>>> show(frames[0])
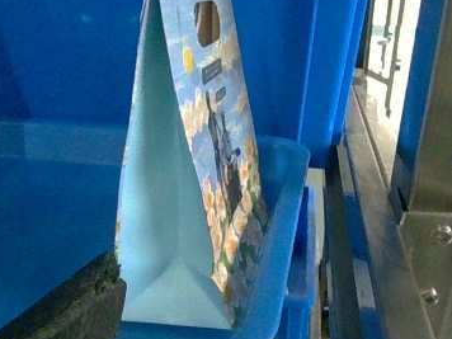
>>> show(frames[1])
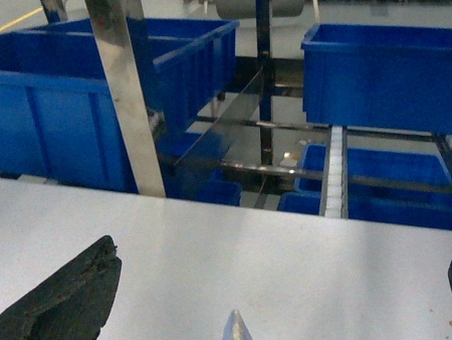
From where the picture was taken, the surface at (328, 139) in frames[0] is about 16.6 inches away.
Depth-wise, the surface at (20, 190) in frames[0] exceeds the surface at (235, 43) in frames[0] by 3.7 inches.
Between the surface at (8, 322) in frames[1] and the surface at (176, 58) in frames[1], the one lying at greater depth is the surface at (176, 58) in frames[1].
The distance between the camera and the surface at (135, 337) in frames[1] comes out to 14.6 inches.
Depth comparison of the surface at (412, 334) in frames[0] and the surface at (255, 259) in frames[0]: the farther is the surface at (255, 259) in frames[0].
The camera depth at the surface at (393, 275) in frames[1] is 15.6 inches.
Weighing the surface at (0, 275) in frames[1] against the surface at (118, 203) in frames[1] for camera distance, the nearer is the surface at (0, 275) in frames[1].
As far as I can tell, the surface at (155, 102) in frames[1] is 17.6 inches from the camera.
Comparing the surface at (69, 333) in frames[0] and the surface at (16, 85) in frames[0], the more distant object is the surface at (16, 85) in frames[0].
